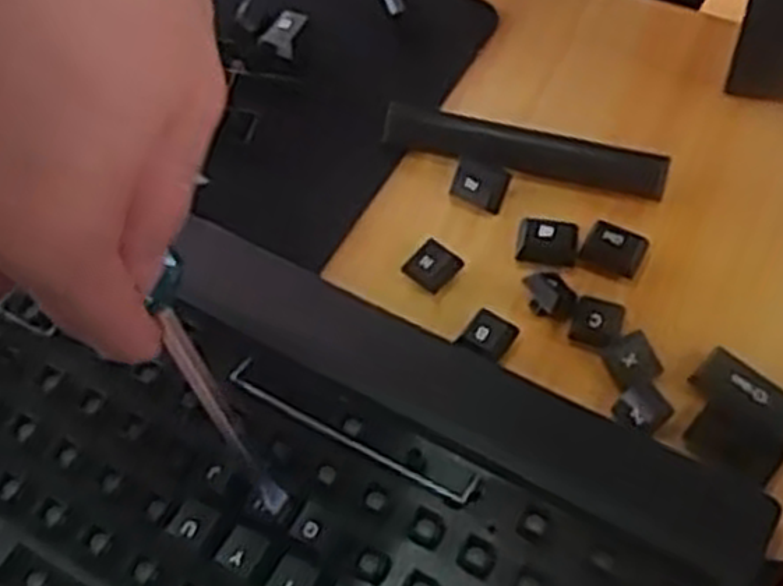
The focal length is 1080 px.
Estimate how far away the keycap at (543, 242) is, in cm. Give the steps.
Opposite edges: (517, 238), (577, 247)
True size ≈ 2.3 cm
Apparent size = √((577 − 517)² + (247 − 238)²) = 61 px
Depth = focal length × true size / apparent size = 1080 × 2.3 / 61 = 40.7 cm
